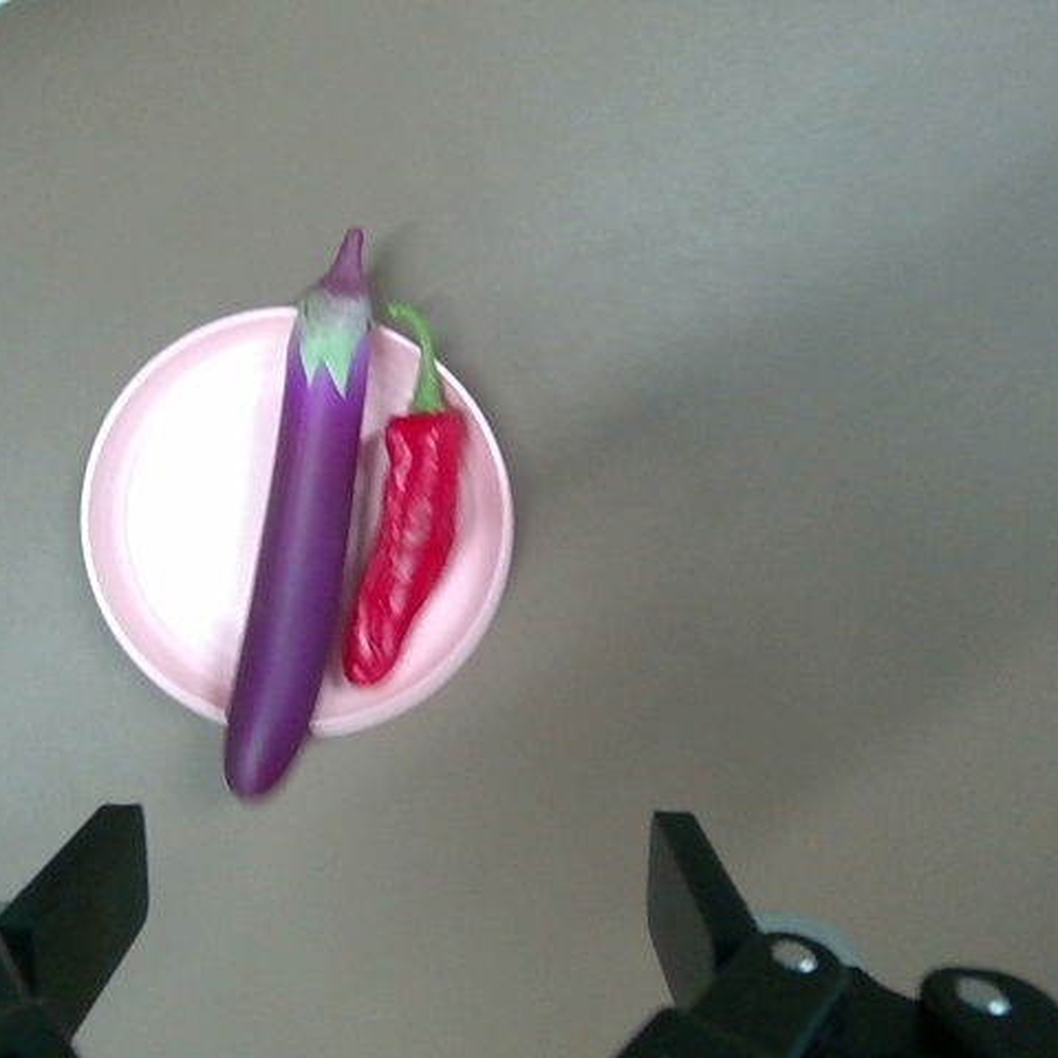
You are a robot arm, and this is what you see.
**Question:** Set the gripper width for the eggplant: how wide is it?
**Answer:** 35 mm

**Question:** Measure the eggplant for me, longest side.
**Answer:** 250 mm

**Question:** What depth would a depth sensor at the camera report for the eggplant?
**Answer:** 369 mm

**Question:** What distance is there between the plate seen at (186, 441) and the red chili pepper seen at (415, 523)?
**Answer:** 118 mm

